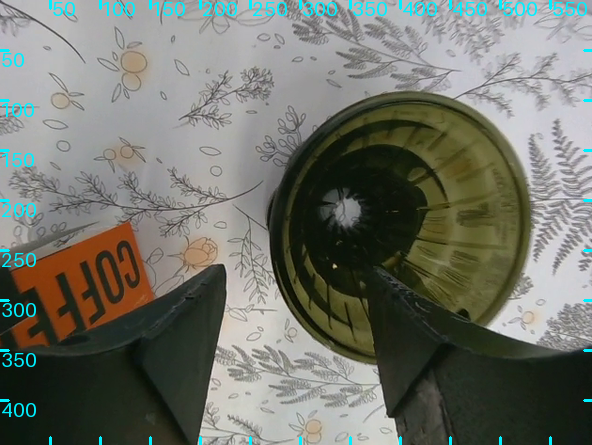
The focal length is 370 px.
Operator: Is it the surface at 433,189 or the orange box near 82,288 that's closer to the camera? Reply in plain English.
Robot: The orange box near 82,288, I think.
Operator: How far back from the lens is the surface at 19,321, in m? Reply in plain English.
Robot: It's roughly 0.112m from the lens.
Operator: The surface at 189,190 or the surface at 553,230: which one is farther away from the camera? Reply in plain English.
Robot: It's the surface at 553,230.
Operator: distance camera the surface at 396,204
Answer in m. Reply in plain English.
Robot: The depth is 0.194m.
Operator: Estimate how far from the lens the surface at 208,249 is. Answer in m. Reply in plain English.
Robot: Roughly 0.210m.
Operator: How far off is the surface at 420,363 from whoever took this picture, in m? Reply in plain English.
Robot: Estimated at 0.082m.
